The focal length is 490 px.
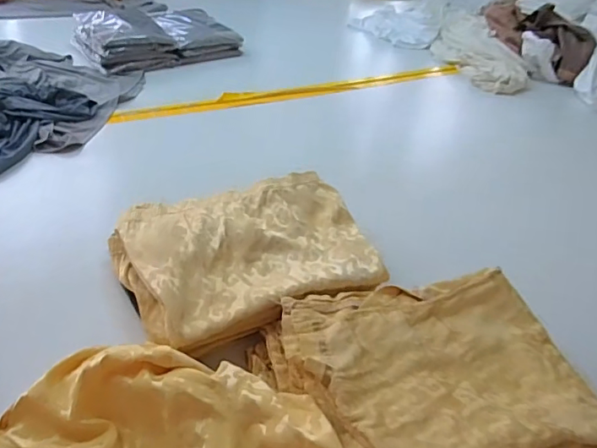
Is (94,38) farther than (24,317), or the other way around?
(94,38)

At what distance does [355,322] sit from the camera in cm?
72.0

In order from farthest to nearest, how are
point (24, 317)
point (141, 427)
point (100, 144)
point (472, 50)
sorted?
point (472, 50) > point (100, 144) > point (24, 317) > point (141, 427)

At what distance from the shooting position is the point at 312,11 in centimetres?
269.9

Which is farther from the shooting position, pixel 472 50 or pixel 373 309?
pixel 472 50

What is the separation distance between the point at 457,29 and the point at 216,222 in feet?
4.943

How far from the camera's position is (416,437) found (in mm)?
600

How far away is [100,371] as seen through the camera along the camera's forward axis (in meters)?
0.617

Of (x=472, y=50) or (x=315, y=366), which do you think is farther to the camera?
(x=472, y=50)

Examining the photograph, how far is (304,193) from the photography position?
36.80 inches

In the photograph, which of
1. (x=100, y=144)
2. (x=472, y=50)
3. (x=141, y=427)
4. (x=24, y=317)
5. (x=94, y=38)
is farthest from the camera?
(x=472, y=50)

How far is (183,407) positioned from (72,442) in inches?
5.76

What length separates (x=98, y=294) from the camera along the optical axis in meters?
0.849

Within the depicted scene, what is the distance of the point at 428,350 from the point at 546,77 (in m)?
1.444

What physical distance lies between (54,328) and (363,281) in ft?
1.622

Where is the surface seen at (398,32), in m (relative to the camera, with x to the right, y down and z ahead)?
(0.388, -0.768, 1.983)

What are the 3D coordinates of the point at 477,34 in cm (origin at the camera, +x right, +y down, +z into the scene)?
(63.5, -69.5, 185.4)

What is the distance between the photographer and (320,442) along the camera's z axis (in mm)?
591

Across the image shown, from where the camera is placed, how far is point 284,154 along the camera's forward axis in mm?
1466

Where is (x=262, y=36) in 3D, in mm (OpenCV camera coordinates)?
(-199, -1026, 2599)

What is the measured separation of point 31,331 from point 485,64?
1.639m

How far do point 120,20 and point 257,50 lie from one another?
1.226 m

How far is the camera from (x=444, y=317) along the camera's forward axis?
768mm
